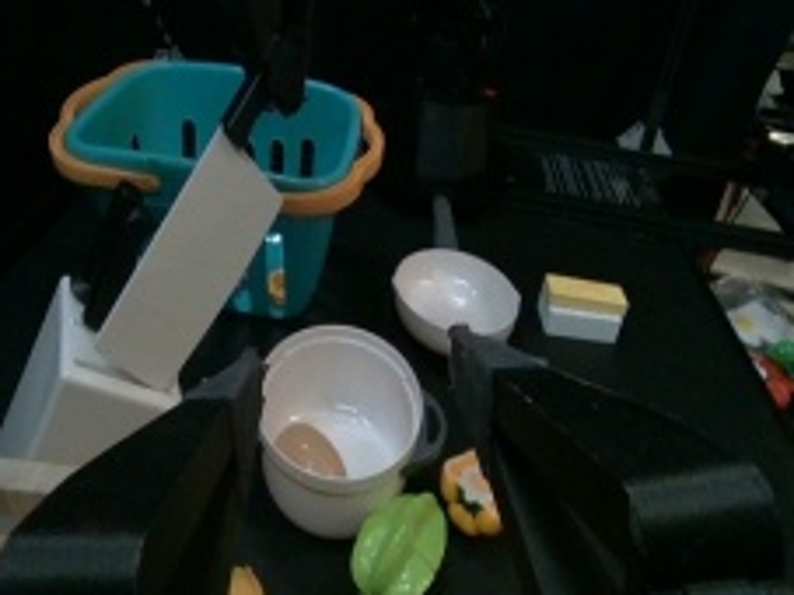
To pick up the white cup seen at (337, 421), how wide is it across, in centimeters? 12
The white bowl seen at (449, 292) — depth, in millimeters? 579
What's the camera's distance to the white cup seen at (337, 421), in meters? 0.45
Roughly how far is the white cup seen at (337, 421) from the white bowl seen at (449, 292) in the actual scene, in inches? 7
